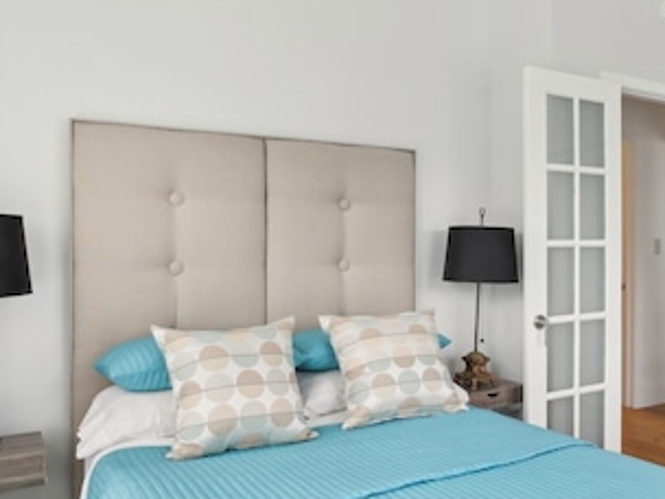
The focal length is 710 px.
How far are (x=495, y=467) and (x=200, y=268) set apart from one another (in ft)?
4.64

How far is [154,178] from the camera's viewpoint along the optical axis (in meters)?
2.84

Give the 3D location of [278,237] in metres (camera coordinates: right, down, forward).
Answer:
(-0.22, -0.05, 3.07)

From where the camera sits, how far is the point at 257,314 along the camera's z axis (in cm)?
303

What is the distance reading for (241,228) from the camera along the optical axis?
2.99 meters

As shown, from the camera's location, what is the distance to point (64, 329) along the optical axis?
2.78 meters

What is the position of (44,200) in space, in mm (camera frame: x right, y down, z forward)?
(-1040, -181, 2751)

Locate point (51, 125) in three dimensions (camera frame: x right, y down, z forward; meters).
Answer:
(-1.02, -0.46, 2.77)

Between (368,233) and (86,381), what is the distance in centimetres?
132

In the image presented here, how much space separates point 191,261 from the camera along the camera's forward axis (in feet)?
9.51

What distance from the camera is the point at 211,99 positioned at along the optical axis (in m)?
3.03

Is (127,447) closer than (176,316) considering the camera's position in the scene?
Yes

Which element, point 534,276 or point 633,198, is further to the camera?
point 633,198

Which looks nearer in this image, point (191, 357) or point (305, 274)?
point (191, 357)

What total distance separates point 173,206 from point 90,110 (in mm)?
468

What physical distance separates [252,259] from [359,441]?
952 millimetres

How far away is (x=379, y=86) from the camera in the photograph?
3.41m

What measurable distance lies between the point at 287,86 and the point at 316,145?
0.95ft

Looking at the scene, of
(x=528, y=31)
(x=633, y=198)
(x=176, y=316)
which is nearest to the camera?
(x=176, y=316)

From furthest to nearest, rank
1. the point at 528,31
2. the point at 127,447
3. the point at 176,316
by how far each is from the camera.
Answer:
the point at 528,31, the point at 176,316, the point at 127,447

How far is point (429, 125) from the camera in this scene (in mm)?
3533

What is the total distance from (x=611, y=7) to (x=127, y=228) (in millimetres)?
2581

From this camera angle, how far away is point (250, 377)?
2.44m
